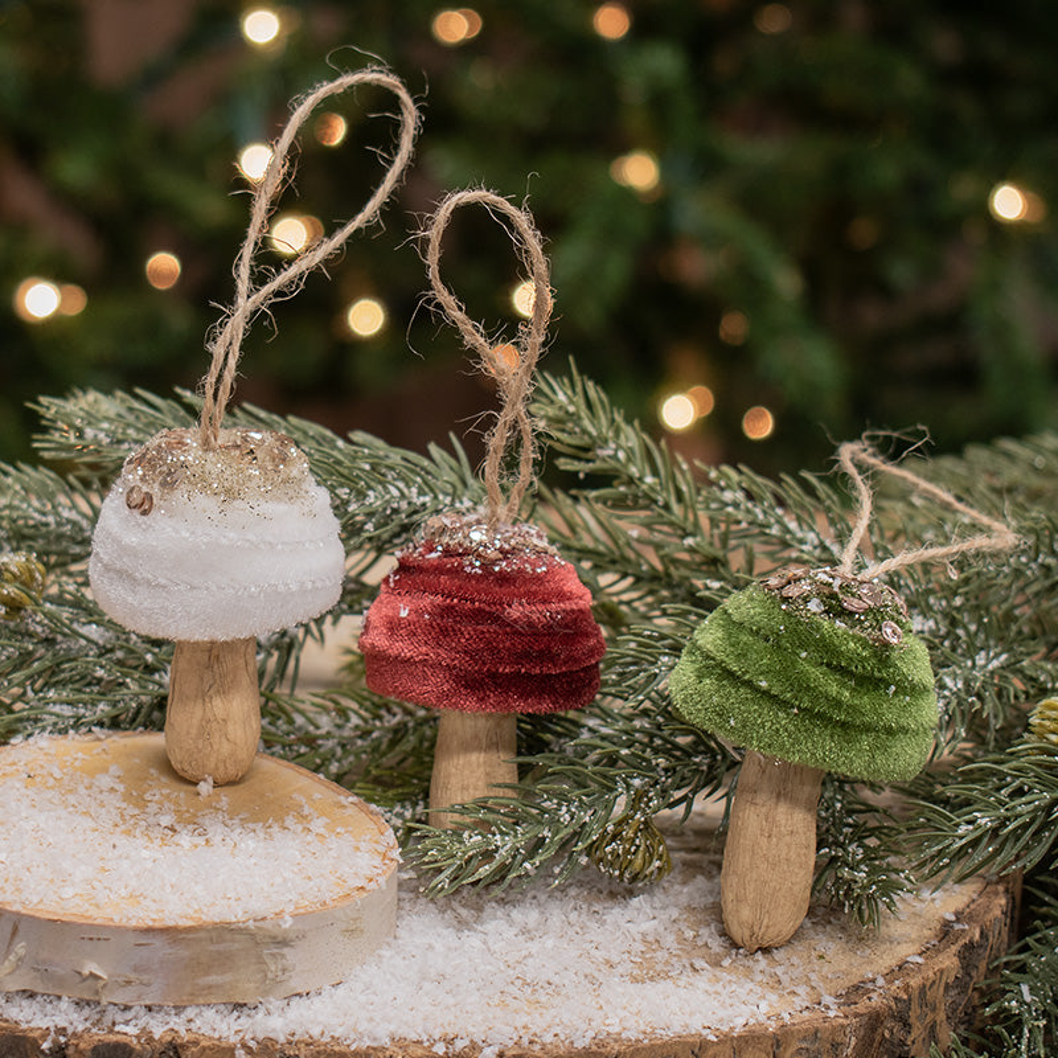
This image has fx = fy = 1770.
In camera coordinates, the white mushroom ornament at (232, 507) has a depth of 39.4 centimeters.
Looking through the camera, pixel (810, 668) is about 38.5 centimeters away.
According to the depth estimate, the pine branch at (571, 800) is 42.4 centimeters from the camera.
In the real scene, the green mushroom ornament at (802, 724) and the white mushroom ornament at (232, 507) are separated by 13.4 centimeters, point to point.
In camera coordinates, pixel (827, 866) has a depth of 42.1 centimeters.
